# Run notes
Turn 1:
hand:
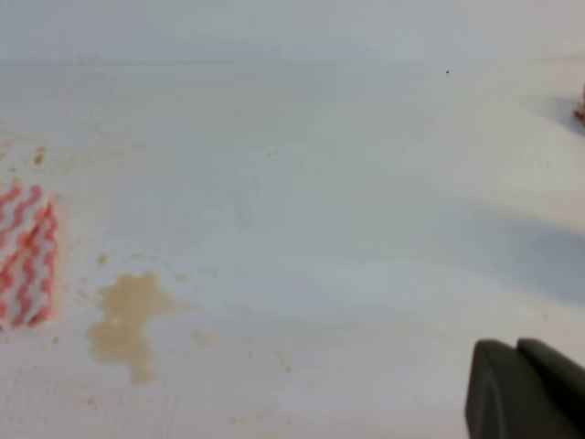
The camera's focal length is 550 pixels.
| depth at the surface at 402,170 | 0.438 meters |
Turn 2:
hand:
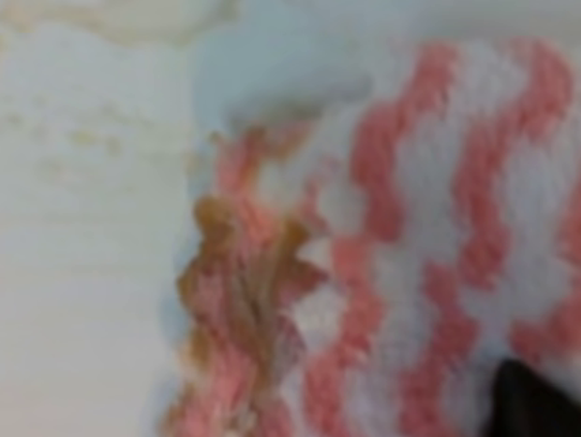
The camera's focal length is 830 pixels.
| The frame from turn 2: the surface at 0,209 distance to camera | 0.114 meters |
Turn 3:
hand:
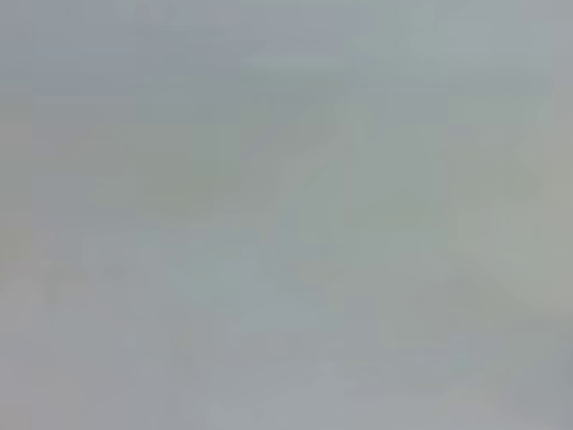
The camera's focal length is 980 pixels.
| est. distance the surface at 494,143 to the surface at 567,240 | 0.093 meters |
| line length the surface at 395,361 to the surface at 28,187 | 0.205 meters |
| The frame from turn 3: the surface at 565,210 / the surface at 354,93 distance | 0.153 meters |
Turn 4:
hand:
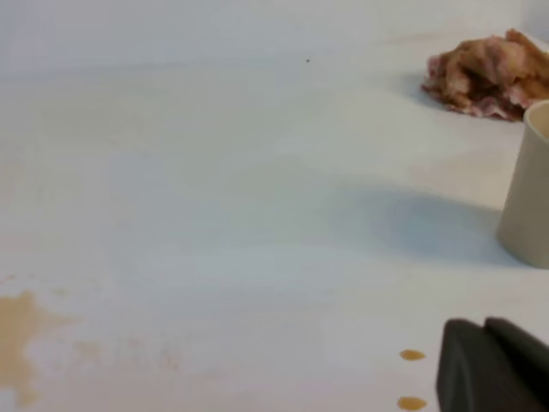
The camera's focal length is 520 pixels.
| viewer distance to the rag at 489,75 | 0.496 meters |
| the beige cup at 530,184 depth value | 0.329 meters |
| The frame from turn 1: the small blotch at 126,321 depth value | 0.311 meters |
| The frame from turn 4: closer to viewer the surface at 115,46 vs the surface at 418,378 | The surface at 418,378 |
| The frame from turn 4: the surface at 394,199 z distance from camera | 0.404 meters |
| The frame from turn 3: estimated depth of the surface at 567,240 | 0.480 meters |
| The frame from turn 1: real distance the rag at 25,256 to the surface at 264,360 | 0.159 meters |
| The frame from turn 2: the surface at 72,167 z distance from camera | 0.114 meters |
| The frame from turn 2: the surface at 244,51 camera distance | 0.113 meters |
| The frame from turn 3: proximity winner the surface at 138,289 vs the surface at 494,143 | The surface at 138,289 |
